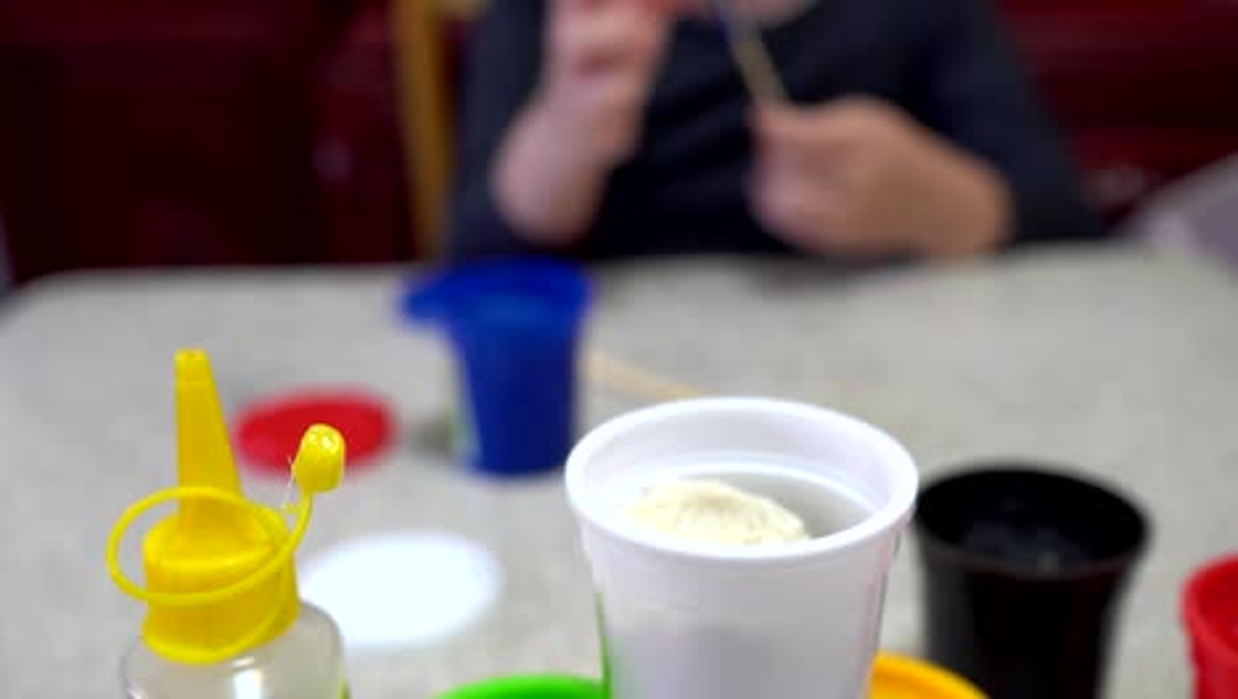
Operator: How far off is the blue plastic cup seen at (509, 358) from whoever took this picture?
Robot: 66.6 centimetres
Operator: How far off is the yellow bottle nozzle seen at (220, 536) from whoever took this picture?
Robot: 43.4 centimetres
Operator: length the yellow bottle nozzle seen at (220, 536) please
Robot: 6.7 centimetres
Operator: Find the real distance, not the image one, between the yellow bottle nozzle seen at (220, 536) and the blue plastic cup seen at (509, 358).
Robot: 24.1 centimetres
